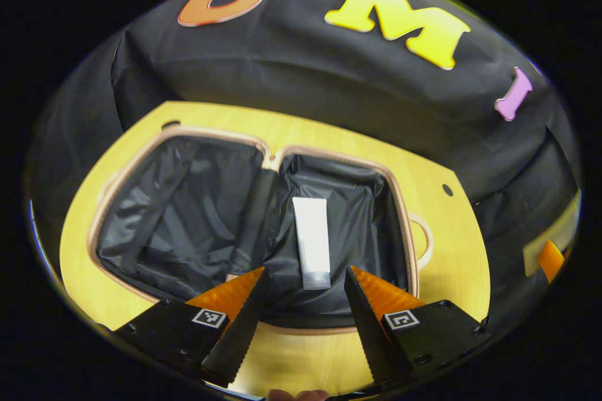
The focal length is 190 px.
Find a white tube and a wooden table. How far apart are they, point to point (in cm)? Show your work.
White tube: pixel (312, 241), depth ≈ 25.4 cm
Wooden table: pixel (453, 256), depth ≈ 34.5 cm
Difference across the image ≈ 36.9 cm
Depth difference = 34.5 - 25.4 = 9.1 cm
Distance = √(difference across the image² + depth difference²) = √(36.9² + 9.1²) = 38.0 cm
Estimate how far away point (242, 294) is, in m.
0.096
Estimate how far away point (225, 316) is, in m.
0.063
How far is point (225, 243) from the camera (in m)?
0.194
